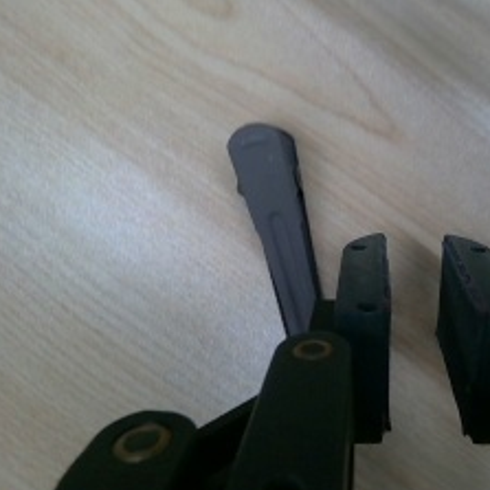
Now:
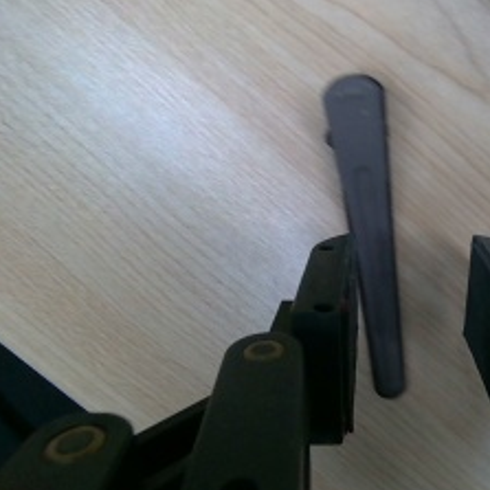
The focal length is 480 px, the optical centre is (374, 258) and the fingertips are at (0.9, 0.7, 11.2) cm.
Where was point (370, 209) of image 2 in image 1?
[289, 255]
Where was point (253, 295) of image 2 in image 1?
[187, 364]
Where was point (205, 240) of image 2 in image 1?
[125, 306]
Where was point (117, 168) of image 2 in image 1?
[31, 240]
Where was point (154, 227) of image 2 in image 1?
[72, 297]
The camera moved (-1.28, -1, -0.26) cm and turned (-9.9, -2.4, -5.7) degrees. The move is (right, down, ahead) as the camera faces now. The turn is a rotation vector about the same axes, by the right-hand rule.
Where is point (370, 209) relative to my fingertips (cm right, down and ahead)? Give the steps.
Same point in image 1: (289, 255)
Lens distortion: small
With the camera's turn undone = (289, 255) rotated by (9.9, 2.4, 5.7) degrees = (313, 164)
Parallax in x = 313 - 370 = -57 px
Pixels from centre = 313 - 374 = -61 px
Depth = (focal length × move right - pixels from centre × move ahead) / parallax = (480 × (-1.28) - (-61) × (-0.26)) / (-57) = (-614.4 - 15.86) / (-57) = -630.26 / (-57) = 11.1 cm
Right of the camera = (x - centre x) × depth / focal length = (370 - 374) × 11.1 / 480 = -0.1 cm
Down from the camera = (y - centre y) × depth / focal length = (209 - 258) × 11.1 / 480 = -1.1 cm
Offset = (right, down, depth) - fingertips = (-0.1, -1.1, 11.1) - (0.9, 0.7, 11.2) = (-1.0, -1.8, -0.1) cm
Between the fingers? maybe
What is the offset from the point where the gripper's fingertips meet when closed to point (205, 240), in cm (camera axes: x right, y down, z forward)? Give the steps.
Same point in image 1: (125, 306)
Lens distortion: small
With the camera's turn undone = (125, 306) rotated by (9.9, 2.4, 5.7) degrees = (150, 199)
Parallax in x = 150 - 205 = -55 px
Pixels from centre = 150 - 374 = -224 px
Depth = (focal length × move right - pixels from centre × move ahead) / parallax = (480 × (-1.28) - (-224) × (-0.26)) / (-55) = (-614.4 - 58.24) / (-55) = -672.64 / (-55) = 12.2 cm
Right of the camera = (x - centre x) × depth / focal length = (205 - 374) × 12.2 / 480 = -4.3 cm
Down from the camera = (y - centre y) × depth / focal length = (240 - 258) × 12.2 / 480 = -0.5 cm
Offset = (right, down, depth) - fingertips = (-4.3, -0.5, 12.2) - (0.9, 0.7, 11.2) = (-5.2, -1.2, 1.0) cm
Between the fingers? no
